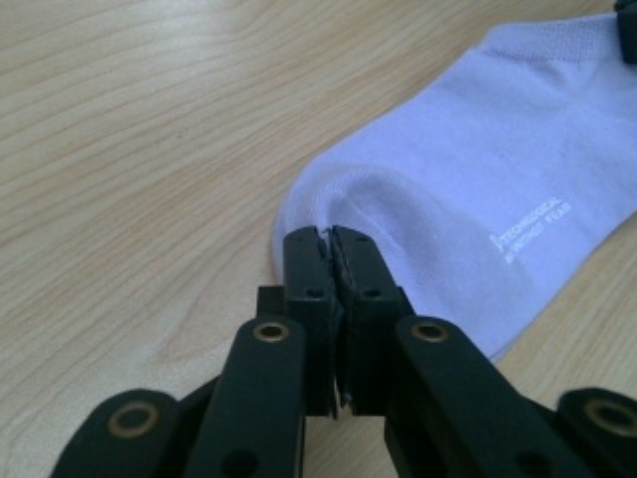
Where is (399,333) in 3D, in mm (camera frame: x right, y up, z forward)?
(13, -15, 72)

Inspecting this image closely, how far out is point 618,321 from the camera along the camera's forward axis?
151mm

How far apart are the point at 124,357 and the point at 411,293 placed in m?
0.079

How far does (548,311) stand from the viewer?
14.3 centimetres

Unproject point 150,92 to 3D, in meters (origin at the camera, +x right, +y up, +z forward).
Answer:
(-0.063, 0.054, 0.155)

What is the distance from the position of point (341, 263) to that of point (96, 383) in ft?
0.236

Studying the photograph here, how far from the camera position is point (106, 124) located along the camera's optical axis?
5.69 inches

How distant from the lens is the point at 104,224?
0.418ft

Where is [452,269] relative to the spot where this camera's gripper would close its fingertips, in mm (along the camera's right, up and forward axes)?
(38, -1, 12)

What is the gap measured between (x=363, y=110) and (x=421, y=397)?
0.133 meters

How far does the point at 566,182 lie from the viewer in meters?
0.171

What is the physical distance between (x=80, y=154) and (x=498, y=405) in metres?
0.138

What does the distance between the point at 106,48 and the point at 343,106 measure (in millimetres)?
95

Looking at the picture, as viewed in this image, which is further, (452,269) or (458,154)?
(458,154)

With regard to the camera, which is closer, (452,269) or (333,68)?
(452,269)

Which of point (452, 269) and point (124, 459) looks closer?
point (124, 459)

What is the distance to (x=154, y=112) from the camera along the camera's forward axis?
15.1 cm

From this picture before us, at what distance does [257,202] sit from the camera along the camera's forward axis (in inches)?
5.62

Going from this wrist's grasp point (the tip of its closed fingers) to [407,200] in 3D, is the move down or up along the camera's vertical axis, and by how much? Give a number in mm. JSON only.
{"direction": "up", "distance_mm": 19}

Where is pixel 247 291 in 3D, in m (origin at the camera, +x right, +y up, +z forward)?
(-0.021, -0.016, 0.127)

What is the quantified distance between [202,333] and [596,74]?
185mm

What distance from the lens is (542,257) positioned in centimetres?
14.6

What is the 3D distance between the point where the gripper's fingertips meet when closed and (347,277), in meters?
0.031

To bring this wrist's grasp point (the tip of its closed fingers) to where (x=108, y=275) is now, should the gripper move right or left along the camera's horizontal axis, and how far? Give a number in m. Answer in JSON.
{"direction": "left", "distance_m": 0.060}

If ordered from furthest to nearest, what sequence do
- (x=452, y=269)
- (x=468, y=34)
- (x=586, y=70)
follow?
(x=468, y=34)
(x=586, y=70)
(x=452, y=269)

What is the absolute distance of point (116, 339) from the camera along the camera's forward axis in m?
0.113

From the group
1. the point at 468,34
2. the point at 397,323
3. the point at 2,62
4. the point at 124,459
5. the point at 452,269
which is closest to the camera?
the point at 124,459
